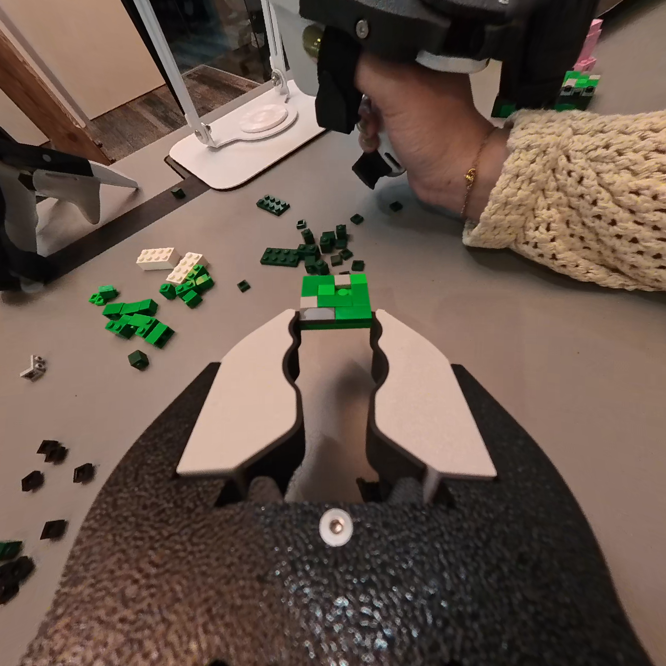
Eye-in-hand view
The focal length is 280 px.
Input: I need the actual distance from the green plate assembly at pixel column 337, row 302 to pixel column 368, row 115, not the on-screen one.
(A) 0.068 metres
(B) 0.142 metres
Output: B
Input: How far is pixel column 54, row 235 located from pixel column 89, row 65?
(A) 1.626 metres
(B) 3.520 metres
Output: B
Input: So is the green plate assembly at pixel column 337, row 302 further from the camera than 0.16 metres, would you say?
(A) No
(B) Yes
Output: A
Input: Depth reading at pixel column 459, row 227?
(A) 0.213 metres
(B) 0.383 metres
(C) 0.118 metres
Output: A
